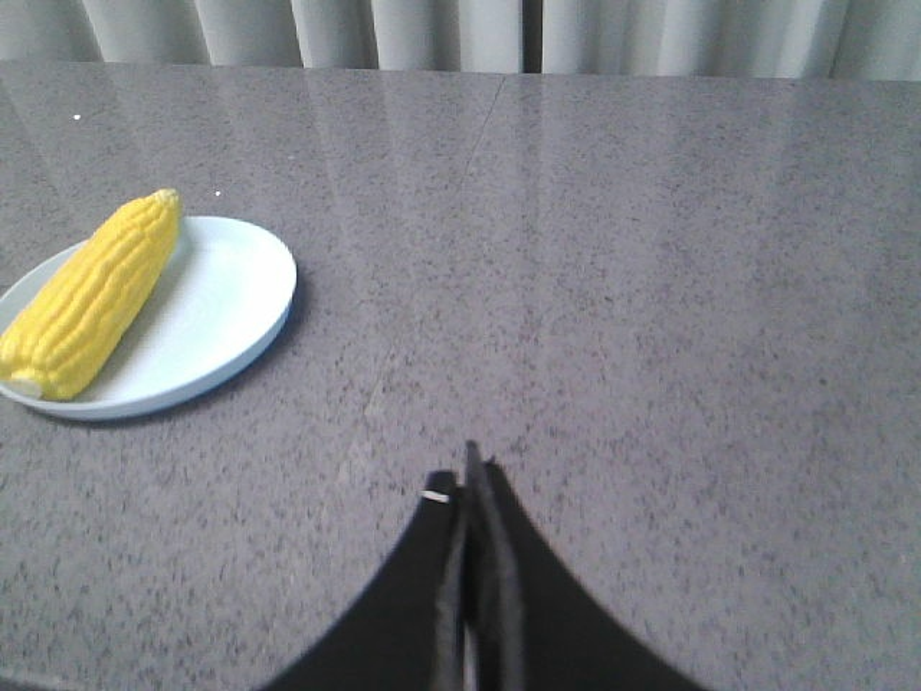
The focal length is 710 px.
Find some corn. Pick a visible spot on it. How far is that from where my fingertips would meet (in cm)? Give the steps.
Where the fingertips would meet: at (474, 523), depth ~ 11.7 cm
Corn: at (91, 295), depth ~ 40.0 cm
Forward = object depth - fingertip depth = 40.0 - 11.7 = 28.3 cm
Right of the fingertips ~ -20.7 cm
Down from the fingertips ~ -5.0 cm
Straight-line distance = sqrt(forward**2 + right**2 + down**2) = sqrt(28.3**2 + (-20.7)**2 + (-5.0)**2) = 35.4 cm
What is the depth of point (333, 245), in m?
0.503
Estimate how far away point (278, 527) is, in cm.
32.7
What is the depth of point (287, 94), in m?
0.718
